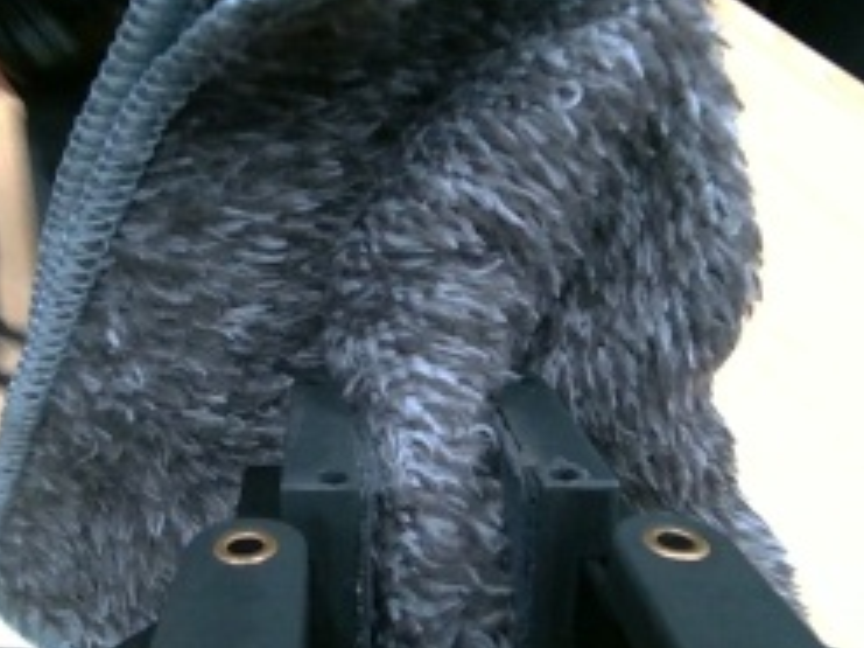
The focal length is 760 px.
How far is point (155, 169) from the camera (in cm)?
8.8
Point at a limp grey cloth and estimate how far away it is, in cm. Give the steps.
Pixel: (404, 194)
Edges: (22, 366), (718, 366)
Span in the image = 718 − 22 = 696 px
Real span ≈ 8.6 cm
Distance from the camera = focal length × real span / span in the image = 760 × 8.6 / 696 = 9.4 cm
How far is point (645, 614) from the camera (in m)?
0.062
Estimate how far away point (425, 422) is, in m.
0.085
